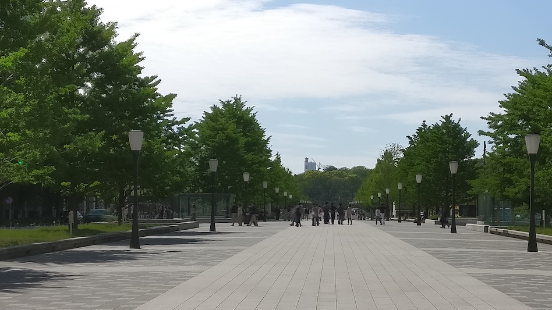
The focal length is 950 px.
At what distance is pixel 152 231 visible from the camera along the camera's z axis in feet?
162

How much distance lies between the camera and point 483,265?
24.6 metres

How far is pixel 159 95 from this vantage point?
154ft

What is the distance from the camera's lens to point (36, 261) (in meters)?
26.5

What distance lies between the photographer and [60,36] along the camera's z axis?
121 ft

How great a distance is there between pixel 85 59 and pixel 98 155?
4443mm

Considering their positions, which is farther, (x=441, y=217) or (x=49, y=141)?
(x=441, y=217)

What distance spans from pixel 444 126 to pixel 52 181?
42.0 metres

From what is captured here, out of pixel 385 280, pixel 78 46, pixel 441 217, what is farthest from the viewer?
pixel 441 217

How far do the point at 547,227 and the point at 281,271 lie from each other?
31.8 m

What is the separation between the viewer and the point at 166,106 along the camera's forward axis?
1785 inches

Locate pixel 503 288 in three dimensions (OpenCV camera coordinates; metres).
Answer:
(4.35, 2.55, 17.87)

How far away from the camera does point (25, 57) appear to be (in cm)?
3376

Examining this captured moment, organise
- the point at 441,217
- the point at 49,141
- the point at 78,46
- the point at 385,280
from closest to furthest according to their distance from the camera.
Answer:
the point at 385,280
the point at 49,141
the point at 78,46
the point at 441,217

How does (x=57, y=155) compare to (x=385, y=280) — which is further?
(x=57, y=155)

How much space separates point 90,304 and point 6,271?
817cm

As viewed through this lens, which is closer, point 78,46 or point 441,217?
point 78,46

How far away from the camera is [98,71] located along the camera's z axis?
143 ft

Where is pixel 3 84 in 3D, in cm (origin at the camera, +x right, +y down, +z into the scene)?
(-920, -239, 3276)

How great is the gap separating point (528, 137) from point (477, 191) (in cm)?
2360

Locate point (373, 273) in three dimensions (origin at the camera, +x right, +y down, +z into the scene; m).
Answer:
(2.28, 2.76, 22.01)

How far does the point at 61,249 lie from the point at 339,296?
61.8 ft

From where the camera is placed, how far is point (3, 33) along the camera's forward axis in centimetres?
3385
